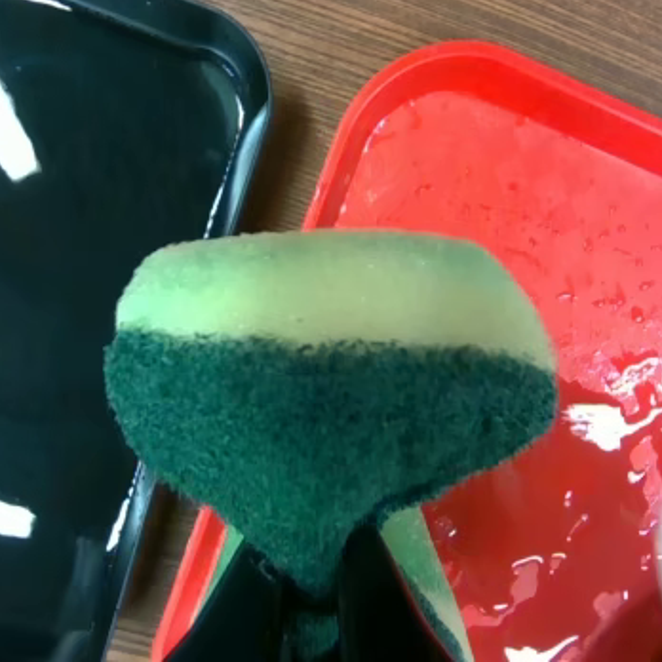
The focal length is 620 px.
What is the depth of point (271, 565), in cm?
7.6
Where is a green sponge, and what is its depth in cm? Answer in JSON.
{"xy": [330, 356], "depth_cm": 7.1}
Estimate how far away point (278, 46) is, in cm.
21.9
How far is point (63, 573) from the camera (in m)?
0.249
